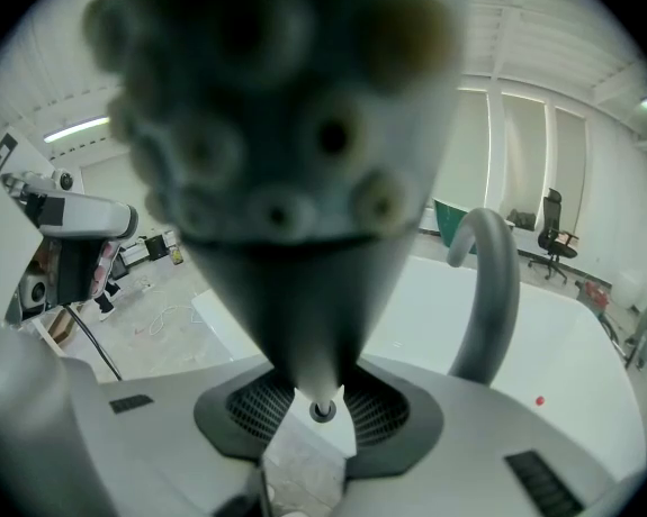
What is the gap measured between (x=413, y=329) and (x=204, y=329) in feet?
5.09

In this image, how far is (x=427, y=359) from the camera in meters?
0.74

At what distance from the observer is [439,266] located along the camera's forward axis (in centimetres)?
72.0

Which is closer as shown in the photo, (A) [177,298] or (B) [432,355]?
(B) [432,355]

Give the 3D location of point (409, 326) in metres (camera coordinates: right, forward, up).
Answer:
(0.462, 0.816, -0.360)

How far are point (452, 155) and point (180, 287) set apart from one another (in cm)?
488.0

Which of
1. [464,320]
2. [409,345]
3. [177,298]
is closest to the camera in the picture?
[464,320]

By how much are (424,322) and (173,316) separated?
2.13m

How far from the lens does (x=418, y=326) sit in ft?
2.60

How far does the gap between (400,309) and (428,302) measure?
5.95 inches

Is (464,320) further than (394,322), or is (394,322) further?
(394,322)

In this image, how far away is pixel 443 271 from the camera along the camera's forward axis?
708 mm

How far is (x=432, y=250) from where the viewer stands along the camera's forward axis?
246.6 centimetres

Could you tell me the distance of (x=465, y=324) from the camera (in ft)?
2.14

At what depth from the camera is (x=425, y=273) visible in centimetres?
75.6

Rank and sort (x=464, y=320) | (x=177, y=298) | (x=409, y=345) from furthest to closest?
(x=177, y=298) > (x=409, y=345) > (x=464, y=320)

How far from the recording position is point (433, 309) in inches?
29.28

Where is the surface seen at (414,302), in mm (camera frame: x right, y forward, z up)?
(470, 797, -224)

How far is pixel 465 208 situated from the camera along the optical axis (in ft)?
7.91

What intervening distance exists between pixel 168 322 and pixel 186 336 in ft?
1.31

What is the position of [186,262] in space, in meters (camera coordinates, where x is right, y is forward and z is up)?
(-2.554, 2.617, -0.046)

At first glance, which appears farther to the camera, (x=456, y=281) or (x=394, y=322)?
(x=394, y=322)

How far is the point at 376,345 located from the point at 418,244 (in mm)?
2357
